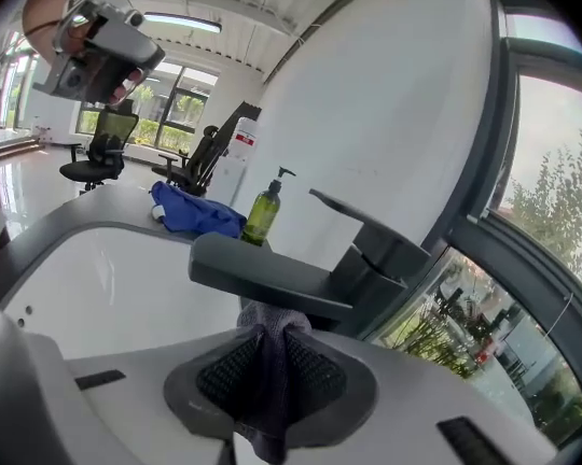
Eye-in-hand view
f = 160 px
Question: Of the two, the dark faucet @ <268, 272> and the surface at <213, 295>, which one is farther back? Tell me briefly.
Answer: The more distant is the surface at <213, 295>.

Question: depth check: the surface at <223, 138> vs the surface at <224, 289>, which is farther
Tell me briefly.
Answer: It would be the surface at <223, 138>.

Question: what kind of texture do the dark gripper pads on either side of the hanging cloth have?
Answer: a fine mesh or grid-like texture

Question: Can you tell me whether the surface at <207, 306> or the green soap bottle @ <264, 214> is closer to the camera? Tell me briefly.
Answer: The surface at <207, 306>, it seems.

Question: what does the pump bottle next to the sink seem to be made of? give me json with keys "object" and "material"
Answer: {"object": "pump bottle", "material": "clear plastic"}

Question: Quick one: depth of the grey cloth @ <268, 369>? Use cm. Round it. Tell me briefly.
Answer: Approximately 9 cm.

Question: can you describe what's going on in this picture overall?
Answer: it's a wide, warped view over a white sink with a dark faucet, and a greyish purple cloth hangs in front of the camera. a green pump bottle and a bundled blue cloth sit by the sink. behind that there's a bright room with black office chairs and big windows with plants outside.

